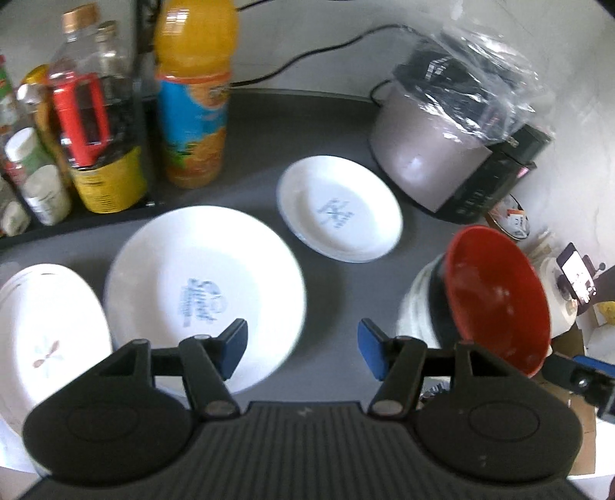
Let me know the depth of the point at (329, 10).
=> It's roughly 0.320 meters from the lens.
When you look at this picture and think about how far things are from the camera, which would you say is nearer, the point at (351, 23) or the point at (110, 325)?
=> The nearer one is the point at (110, 325).
is the camera less than 0.5 meters away from the point at (476, 204)
=> yep
At what distance from the camera does the point at (407, 214) appear?
=> Looks like 0.449 meters.
Along the viewing direction, how far away is the point at (95, 231)?
=> Its depth is about 0.298 meters.
